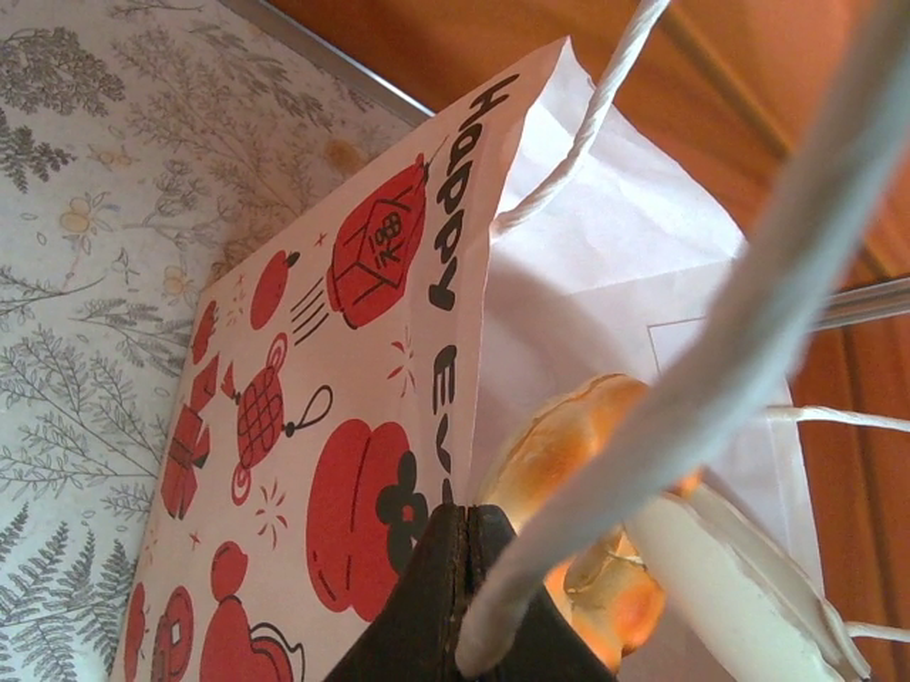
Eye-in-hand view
Check whether the paper bag at pixel <323, 434> lies right of the TCP. Reply YES or NO.
NO
how far till the fingertips are even with the paper bag at pixel <323, 434>
No need to be exact.
6 cm
